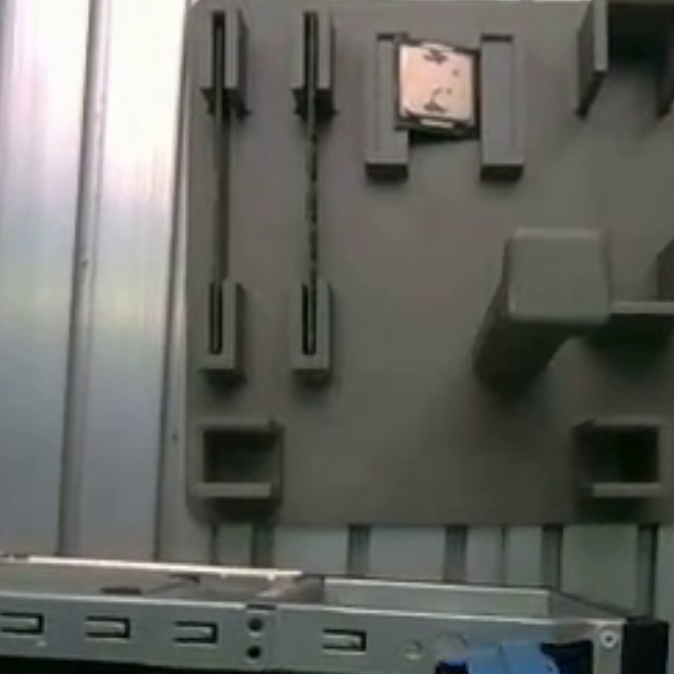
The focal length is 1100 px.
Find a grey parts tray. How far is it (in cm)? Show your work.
Position in the image: (445, 245)
Endpoints: (438, 0), (443, 521)
Apparent span = √((443 - 438)² + (521 - 0)²) = 521 px
True span ≈ 21.4 cm
Depth = focal length · true span / apparent span = 1100 · 21.4 / 521 = 45.2 cm
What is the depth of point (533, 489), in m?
0.45
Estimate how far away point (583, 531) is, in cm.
45.3
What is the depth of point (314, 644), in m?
0.28
